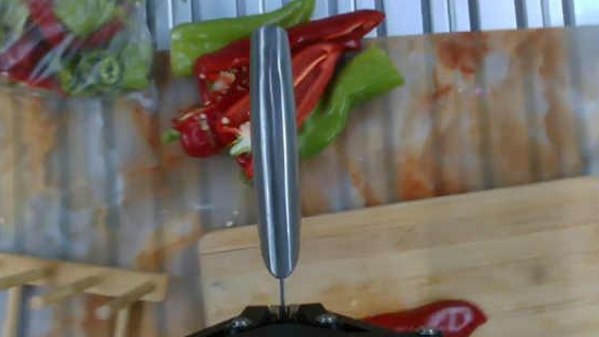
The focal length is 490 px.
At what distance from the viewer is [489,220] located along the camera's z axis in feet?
1.309

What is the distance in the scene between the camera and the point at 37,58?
0.390 metres

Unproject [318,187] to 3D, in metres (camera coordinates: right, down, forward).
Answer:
(0.016, 0.016, 0.420)

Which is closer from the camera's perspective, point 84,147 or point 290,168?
point 290,168

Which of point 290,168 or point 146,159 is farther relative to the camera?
point 146,159

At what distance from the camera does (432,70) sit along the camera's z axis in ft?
1.403

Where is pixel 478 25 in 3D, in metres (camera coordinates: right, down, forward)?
(0.154, -0.122, 0.431)

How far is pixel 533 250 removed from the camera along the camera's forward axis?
0.396 m

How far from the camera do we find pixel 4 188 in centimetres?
42.4

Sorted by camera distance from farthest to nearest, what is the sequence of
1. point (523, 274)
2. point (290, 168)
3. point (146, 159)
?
point (146, 159) → point (523, 274) → point (290, 168)

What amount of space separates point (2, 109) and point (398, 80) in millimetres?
342

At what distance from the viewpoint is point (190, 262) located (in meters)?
0.416

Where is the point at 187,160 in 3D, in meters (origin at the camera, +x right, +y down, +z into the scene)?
(-0.097, -0.007, 0.424)

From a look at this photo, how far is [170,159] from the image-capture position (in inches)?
16.71

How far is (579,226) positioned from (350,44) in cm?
23.5

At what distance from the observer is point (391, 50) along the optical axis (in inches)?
16.92

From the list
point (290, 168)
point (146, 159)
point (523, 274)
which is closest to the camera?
point (290, 168)

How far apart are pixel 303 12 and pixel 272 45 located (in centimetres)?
27.7

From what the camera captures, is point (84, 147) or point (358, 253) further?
point (84, 147)

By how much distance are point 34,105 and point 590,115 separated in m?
0.478

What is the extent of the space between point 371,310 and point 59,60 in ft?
1.051

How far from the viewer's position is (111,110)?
0.429 metres

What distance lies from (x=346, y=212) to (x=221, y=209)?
0.351 feet
